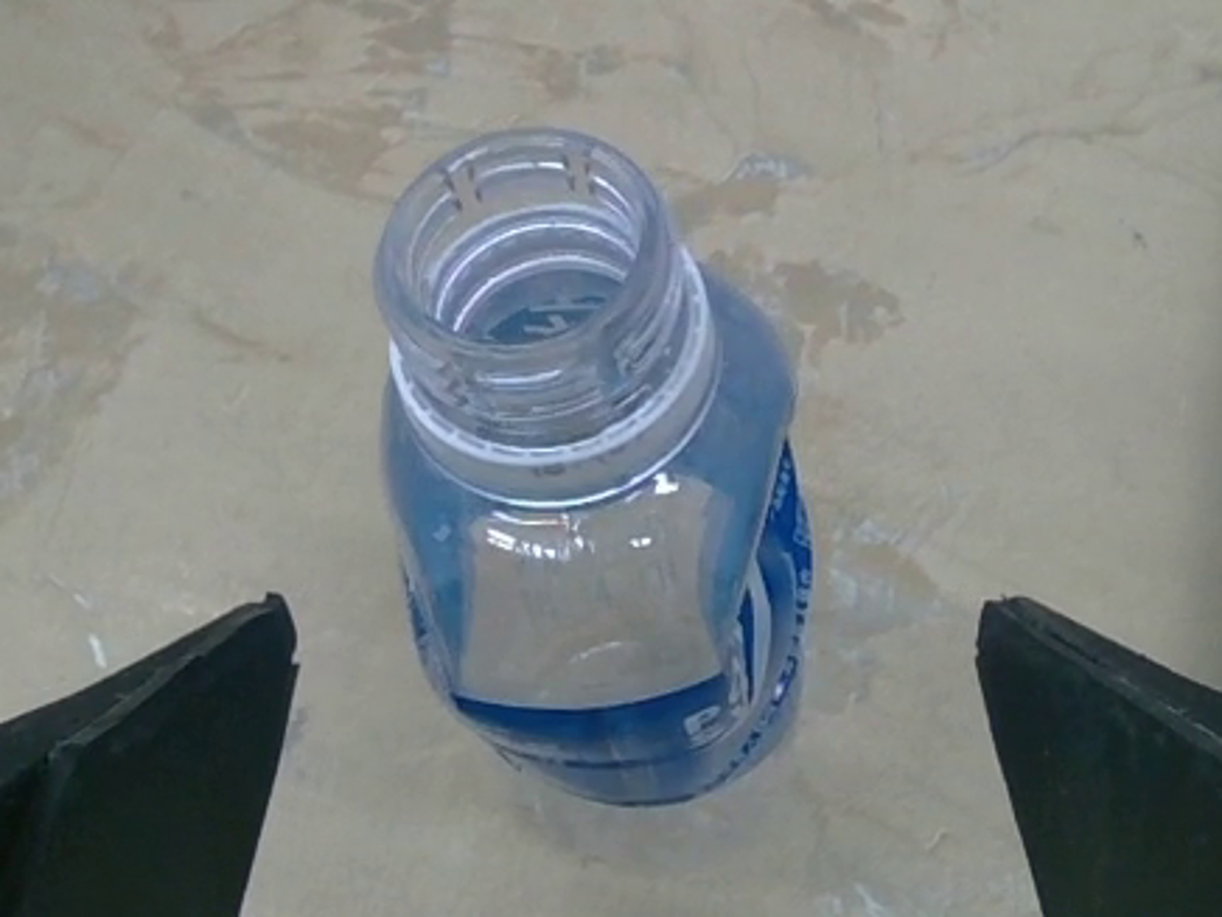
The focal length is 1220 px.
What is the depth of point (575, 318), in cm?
11.2
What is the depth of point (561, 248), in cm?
11.1
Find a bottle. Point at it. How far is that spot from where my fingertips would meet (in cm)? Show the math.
Where the fingertips would meet: pixel (635, 643), depth: about 14.6 cm
Bottle: pixel (587, 368), depth: about 11.2 cm
Ahead = object depth - fingertip depth = 11.2 - 14.6 = -3.4 cm
Right of the fingertips: about -0.4 cm
Down from the fingertips: about -3.4 cm
Straight-line distance = sqrt(ahead^2 + right^2 + down^2) = sqrt((-3.4)^2 + (-0.4)^2 + (-3.4)^2) = 4.8 cm
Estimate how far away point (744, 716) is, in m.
0.15
